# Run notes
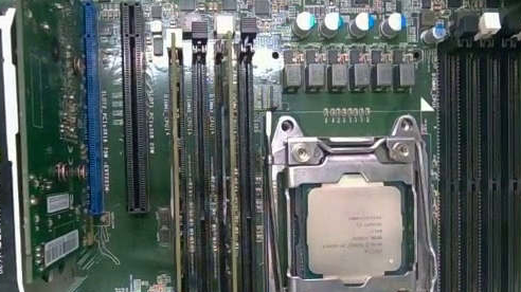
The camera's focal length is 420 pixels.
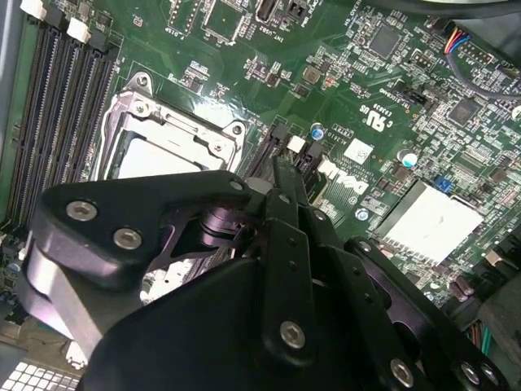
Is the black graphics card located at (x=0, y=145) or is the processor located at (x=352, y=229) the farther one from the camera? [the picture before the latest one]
the processor
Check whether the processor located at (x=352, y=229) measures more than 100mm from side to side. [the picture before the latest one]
no
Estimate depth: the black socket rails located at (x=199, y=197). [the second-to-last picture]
188mm
